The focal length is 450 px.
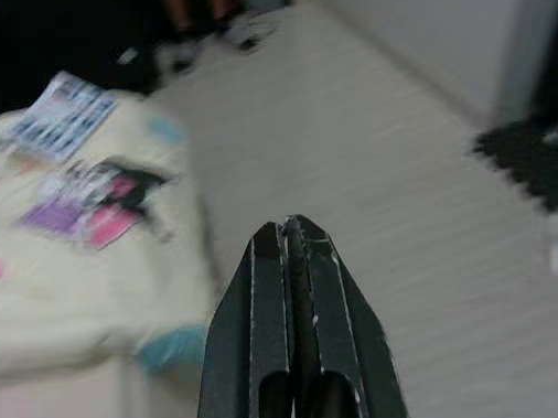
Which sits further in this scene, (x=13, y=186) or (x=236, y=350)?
(x=13, y=186)

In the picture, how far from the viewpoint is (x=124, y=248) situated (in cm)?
62.0

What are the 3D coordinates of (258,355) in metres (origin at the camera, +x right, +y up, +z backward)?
(-0.003, -0.022, -0.070)

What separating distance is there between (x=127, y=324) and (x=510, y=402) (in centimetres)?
71.5

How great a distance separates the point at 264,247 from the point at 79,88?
0.99 m

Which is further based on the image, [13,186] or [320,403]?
[13,186]

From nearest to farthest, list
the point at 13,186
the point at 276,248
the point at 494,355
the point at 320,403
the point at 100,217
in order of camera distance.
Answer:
the point at 320,403 < the point at 276,248 < the point at 100,217 < the point at 13,186 < the point at 494,355

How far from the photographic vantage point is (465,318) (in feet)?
3.13

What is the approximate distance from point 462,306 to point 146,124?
0.76 m

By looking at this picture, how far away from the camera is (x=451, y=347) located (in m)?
0.92

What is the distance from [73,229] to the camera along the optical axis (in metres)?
0.65

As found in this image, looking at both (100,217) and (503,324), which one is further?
(503,324)

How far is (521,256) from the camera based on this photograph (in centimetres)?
101.9

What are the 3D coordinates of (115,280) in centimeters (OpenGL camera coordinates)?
(-21.6, -9.4, -58.3)

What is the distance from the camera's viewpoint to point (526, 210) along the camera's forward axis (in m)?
1.10

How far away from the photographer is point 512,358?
89.8cm

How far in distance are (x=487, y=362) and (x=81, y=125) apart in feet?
3.02

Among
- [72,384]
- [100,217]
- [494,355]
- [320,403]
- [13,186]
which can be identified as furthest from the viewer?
[494,355]

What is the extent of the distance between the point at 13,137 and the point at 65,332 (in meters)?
0.53

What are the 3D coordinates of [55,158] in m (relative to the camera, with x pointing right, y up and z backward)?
(-0.414, 0.093, -0.804)

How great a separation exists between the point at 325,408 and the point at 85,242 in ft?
2.05

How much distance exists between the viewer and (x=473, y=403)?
2.853 ft

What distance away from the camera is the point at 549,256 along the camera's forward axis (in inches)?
39.76
